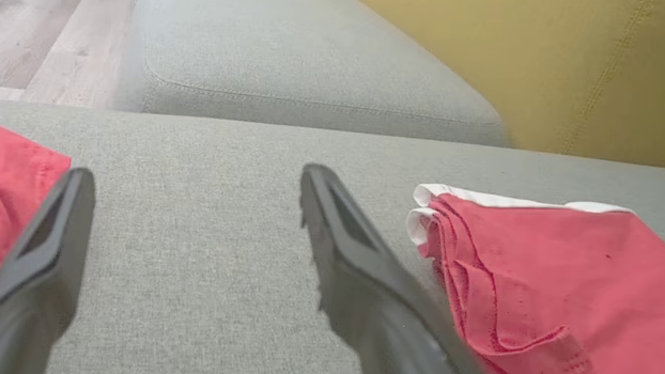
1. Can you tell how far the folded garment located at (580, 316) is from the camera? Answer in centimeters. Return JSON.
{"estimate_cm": 31.7}
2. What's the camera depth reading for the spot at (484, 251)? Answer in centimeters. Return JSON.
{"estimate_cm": 31.8}
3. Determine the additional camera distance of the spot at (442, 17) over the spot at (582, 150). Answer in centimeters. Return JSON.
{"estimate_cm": 24.0}
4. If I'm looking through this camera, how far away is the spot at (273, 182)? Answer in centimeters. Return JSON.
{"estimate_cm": 41.2}
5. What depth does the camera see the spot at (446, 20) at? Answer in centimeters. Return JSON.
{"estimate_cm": 102.2}
